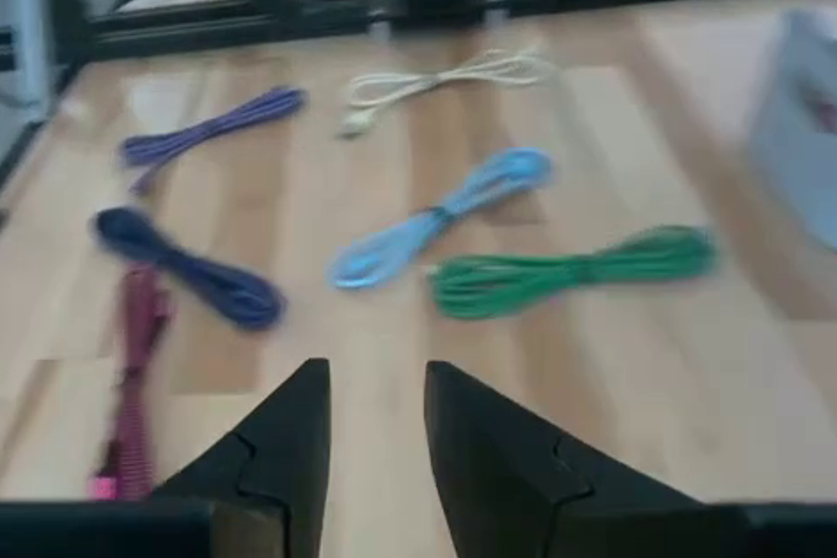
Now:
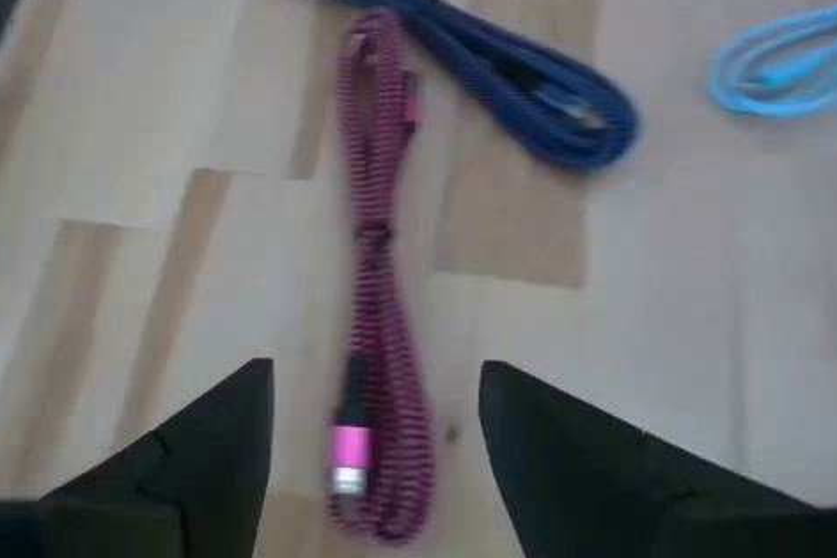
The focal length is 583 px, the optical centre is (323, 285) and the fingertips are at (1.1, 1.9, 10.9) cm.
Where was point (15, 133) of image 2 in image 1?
out of view
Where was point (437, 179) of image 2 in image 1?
[179, 346]
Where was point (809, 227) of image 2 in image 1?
[375, 343]
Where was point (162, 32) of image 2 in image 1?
[29, 288]
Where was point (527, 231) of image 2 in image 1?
[227, 367]
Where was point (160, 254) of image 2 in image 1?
[9, 412]
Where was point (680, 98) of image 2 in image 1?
[313, 286]
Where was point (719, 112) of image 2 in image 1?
[333, 290]
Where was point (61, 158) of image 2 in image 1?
out of view
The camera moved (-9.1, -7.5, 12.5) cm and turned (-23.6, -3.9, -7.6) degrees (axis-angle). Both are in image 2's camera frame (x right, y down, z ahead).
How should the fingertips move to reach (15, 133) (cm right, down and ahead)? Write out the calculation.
Match in image 1: out of view, so can't triangulate
Depth by eye ≈ 22.4 cm
Right of the camera = (x - centre x) · depth / focal length = (15 - 323) · 22.4 / 583 = -11.8 cm
Down from the camera = (y - centre y) · depth / focal length = (133 - 285) · 22.4 / 583 = -5.8 cm
From the fingertips = (right, down, depth) - fingertips = (-11.8, -5.8, 22.4) - (1.1, 1.9, 10.9) = (-12.9, -7.7, 11.5) cm
Would closing now pinch that exact spot? no
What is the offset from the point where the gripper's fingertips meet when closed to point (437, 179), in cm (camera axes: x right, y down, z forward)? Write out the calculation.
Match in image 1: (179, 346)
Lens distortion: small
Without the rotation = (179, 346) rotated by (23.6, 3.9, 7.6) degrees = (224, 83)
Disparity in x = 224 - 437 = -213 px
Pixels from centre = 224 - 323 = -99 px
Depth = (focal length · move right - pixels from centre · move ahead) / disparity = (583 · (-9.1) - (-99) · 12.5) / (-213) = (-5305.3 - (-1237.5)) / (-213) = -4067.8 / (-213) = 19.1 cm
Right of the camera = (x - centre x) · depth / focal length = (437 - 323) · 19.1 / 583 = 3.7 cm
Down from the camera = (y - centre y) · depth / focal length = (179 - 285) · 19.1 / 583 = -3.5 cm
From the fingertips = (right, down, depth) - fingertips = (3.7, -3.5, 19.1) - (1.1, 1.9, 10.9) = (2.6, -5.4, 8.2) cm
Would closing now pinch that exact spot? no
